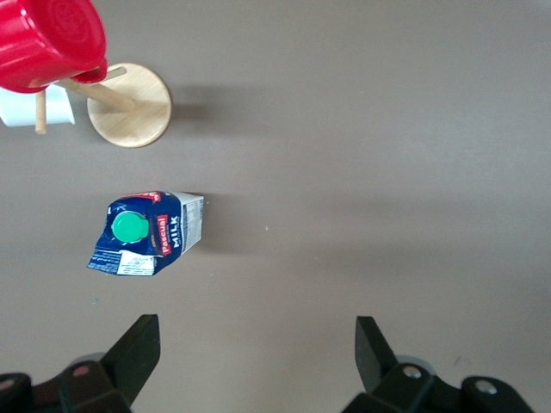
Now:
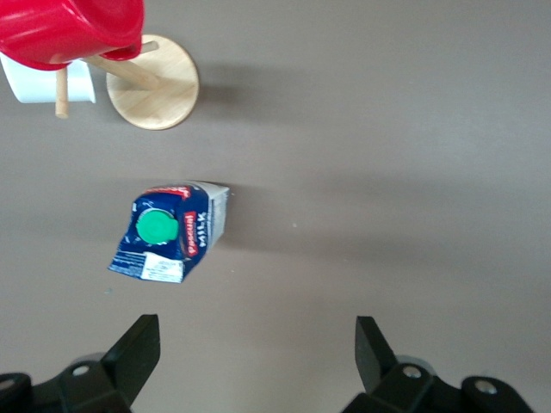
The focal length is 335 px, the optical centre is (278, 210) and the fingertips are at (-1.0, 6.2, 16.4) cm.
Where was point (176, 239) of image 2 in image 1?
[148, 237]
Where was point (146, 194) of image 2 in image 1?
[120, 199]
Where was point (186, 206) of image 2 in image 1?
[158, 210]
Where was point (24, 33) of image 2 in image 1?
[7, 63]
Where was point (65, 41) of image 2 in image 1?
[39, 68]
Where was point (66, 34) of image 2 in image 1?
[39, 62]
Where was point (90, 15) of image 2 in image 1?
[58, 45]
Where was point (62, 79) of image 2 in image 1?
[41, 100]
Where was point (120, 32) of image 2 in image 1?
[86, 57]
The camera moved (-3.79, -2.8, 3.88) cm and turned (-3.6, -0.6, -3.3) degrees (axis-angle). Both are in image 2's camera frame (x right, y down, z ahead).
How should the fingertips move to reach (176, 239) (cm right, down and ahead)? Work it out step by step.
Same point in image 1: (148, 237)
Lens distortion: small
Without the rotation = (148, 237) rotated by (3.6, 0.6, 3.3) degrees = (152, 208)
Shift in y = 208 − 239 = -31 px
Pixels from centre = 208 − 210 = -2 px
Depth = (focal length × move down − pixels from centre × move ahead) ÷ shift = (335 × (-2.8) − (-2) × 3.88) ÷ (-31) = (-938 − (-7.76)) ÷ (-31) = -930.24 ÷ (-31) = 30.0 cm
Right of the camera = (x − centre x) × depth ÷ focal length = (176 − 278) × 30.0 ÷ 335 = -9.1 cm
Down from the camera = (y − centre y) × depth ÷ focal length = (239 − 210) × 30.0 ÷ 335 = 2.6 cm
From the fingertips = (right, down, depth) − fingertips = (-9.1, 2.6, 30.0) − (-1.0, 6.2, 16.4) = (-8.1, -3.6, 13.6) cm
Would closing now pinch that exact spot? no
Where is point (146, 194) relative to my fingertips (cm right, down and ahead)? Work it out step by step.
Same point in image 1: (120, 199)
Lens distortion: small
Without the rotation = (120, 199) rotated by (3.6, 0.6, 3.3) degrees = (125, 169)
Shift in y = 169 − 194 = -25 px
Pixels from centre = 169 − 210 = -41 px
Depth = (focal length × move down − pixels from centre × move ahead) ÷ shift = (335 × (-2.8) − (-41) × 3.88) ÷ (-25) = (-938 − (-159.08)) ÷ (-25) = -778.92 ÷ (-25) = 31.2 cm
Right of the camera = (x − centre x) × depth ÷ focal length = (146 − 278) × 31.2 ÷ 335 = -12.3 cm
Down from the camera = (y − centre y) × depth ÷ focal length = (194 − 210) × 31.2 ÷ 335 = -1.5 cm
From the fingertips = (right, down, depth) − fingertips = (-12.3, -1.5, 31.2) − (-1.0, 6.2, 16.4) = (-11.3, -7.7, 14.8) cm
Would closing now pinch that exact spot? no
